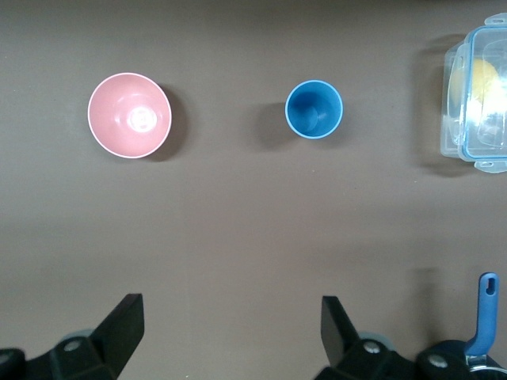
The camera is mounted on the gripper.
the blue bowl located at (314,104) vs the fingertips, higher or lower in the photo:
higher
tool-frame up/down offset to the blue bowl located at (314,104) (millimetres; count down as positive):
-165
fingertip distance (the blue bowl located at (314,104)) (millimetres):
431
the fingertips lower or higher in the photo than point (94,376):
higher
